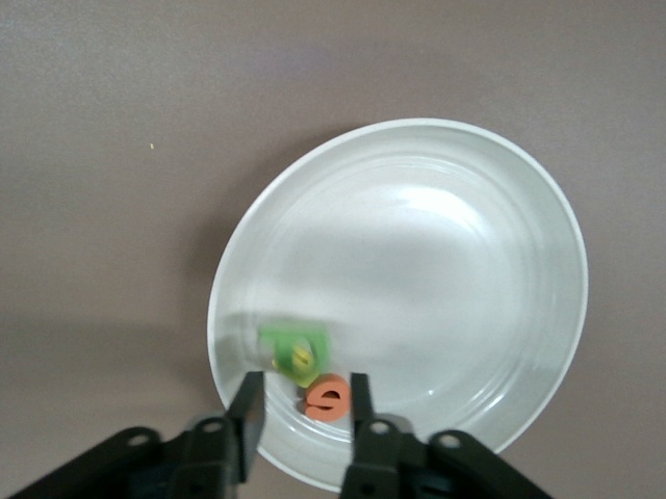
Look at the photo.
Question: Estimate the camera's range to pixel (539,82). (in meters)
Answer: Pixel (539,82) sits 0.212 meters from the camera.

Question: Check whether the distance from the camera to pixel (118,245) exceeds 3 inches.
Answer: Yes

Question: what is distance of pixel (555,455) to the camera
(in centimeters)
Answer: Pixel (555,455) has a depth from the camera of 27.1 centimeters.

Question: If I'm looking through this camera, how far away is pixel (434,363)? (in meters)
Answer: The distance between the lens and pixel (434,363) is 0.232 meters.

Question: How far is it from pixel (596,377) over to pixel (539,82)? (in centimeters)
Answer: The actual distance between pixel (596,377) and pixel (539,82) is close to 19.2 centimeters.

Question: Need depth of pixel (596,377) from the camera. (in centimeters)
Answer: The distance from the camera to pixel (596,377) is 26.4 centimeters.

